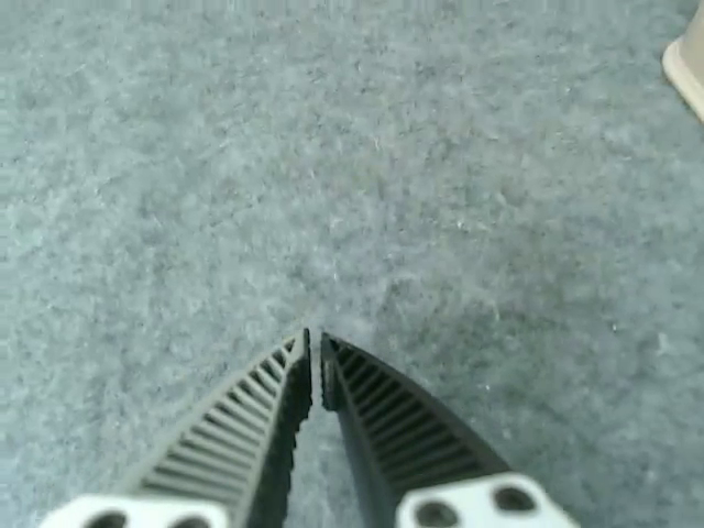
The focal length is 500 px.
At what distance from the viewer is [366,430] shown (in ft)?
0.314

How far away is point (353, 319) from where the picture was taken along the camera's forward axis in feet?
0.603

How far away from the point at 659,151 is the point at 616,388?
0.103 metres

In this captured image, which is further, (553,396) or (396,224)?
(396,224)

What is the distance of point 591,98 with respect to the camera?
0.219 meters

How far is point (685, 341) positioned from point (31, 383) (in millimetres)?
235

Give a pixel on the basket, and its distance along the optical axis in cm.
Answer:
(688, 66), 21.2 cm

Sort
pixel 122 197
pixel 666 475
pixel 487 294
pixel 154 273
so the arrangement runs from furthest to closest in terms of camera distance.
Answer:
pixel 122 197
pixel 154 273
pixel 487 294
pixel 666 475

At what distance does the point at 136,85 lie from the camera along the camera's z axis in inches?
10.14

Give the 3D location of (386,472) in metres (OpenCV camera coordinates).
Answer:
(0.006, 0.035, 0.085)

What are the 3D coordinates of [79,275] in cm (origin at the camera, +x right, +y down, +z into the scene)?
(-11.2, 0.4, 20.7)

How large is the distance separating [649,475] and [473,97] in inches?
6.45

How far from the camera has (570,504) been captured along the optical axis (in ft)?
0.491

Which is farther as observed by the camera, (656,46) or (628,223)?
(656,46)

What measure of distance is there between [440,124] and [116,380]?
16.9 cm

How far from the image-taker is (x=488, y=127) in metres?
0.218

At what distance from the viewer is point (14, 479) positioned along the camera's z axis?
6.78 inches

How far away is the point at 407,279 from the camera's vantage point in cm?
18.9
